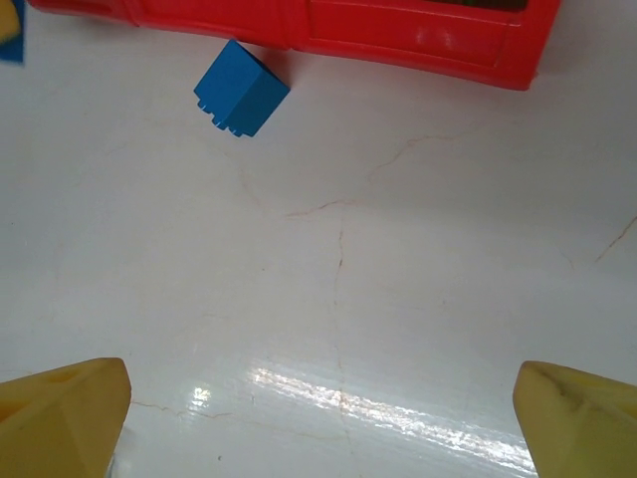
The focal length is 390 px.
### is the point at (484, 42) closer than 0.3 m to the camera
yes

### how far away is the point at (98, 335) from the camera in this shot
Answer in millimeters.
Approximately 305 mm.

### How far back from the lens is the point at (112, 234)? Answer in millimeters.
301 mm, roughly.

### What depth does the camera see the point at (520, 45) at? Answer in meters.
Roughly 0.15 m.

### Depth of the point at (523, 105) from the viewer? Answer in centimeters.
Approximately 19 cm.

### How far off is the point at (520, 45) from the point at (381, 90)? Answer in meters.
Roughly 0.08 m.

